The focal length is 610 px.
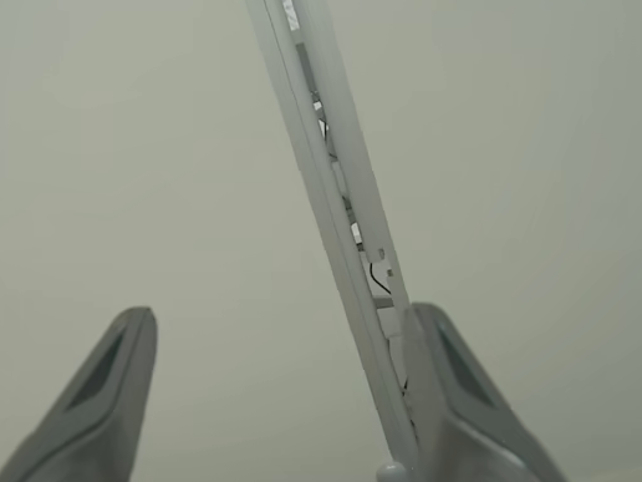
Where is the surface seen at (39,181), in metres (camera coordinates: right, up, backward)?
(-0.327, 0.069, -0.686)

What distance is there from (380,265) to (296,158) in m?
0.150

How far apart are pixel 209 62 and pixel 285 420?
1.364 ft

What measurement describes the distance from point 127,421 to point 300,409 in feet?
2.160

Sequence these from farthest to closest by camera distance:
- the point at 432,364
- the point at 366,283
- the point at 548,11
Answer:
the point at 366,283 > the point at 548,11 > the point at 432,364

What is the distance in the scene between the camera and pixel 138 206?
0.683 meters

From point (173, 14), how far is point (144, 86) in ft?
0.264

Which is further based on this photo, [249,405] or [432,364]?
[249,405]

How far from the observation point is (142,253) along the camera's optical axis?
2.275 feet

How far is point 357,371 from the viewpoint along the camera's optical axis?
70.5 centimetres

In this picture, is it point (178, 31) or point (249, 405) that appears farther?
point (249, 405)

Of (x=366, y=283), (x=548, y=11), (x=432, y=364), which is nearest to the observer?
(x=432, y=364)

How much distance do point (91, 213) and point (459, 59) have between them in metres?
0.432

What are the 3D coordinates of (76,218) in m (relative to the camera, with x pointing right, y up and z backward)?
(-0.285, 0.026, -0.691)

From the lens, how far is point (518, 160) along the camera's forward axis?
2.127 ft

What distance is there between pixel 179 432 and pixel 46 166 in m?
0.356

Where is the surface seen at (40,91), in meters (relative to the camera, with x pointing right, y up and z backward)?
(-0.314, 0.166, -0.666)

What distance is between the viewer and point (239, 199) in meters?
0.675

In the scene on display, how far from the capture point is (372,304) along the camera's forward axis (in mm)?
695

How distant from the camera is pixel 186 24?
25.31 inches

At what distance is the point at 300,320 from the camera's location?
0.697 meters

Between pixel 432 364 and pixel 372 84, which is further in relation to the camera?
pixel 372 84

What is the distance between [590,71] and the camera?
24.56 inches
